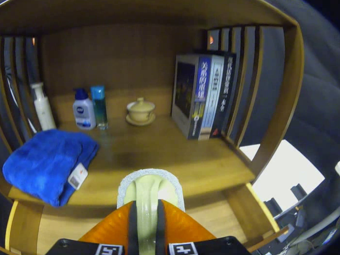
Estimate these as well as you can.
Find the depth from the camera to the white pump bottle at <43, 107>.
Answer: 34.3 cm
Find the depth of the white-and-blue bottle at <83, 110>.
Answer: 40.7 cm
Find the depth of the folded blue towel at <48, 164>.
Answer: 20.7 cm
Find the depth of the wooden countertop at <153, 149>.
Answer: 38.5 cm
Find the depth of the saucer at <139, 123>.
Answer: 47.3 cm
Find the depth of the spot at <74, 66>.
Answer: 39.9 cm
